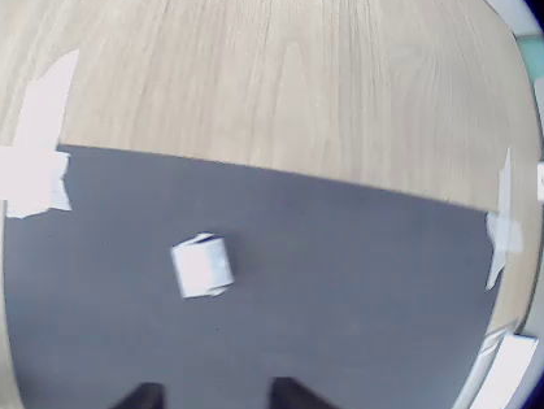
As the crow flies, the terminal at (201,265) to the point at (83,47) is 13.8 centimeters.
The range from the camera to the terminal at (201,265) is 17.2 centimeters.
Weighing the point at (449,111) against the point at (320,103) for camera distance, the nearer is the point at (320,103).
The straight-line distance between the point at (449,111) and the point at (52,404) is 35.1 centimeters.
The real-world distance between the point at (107,265) and the point at (320,103) is approximately 14.5 centimeters.
In this photo, of the point at (405,135) and the point at (107,265), the more distant one is the point at (405,135).
As far as I can tell, the point at (52,404) is 15.4 centimeters from the camera.
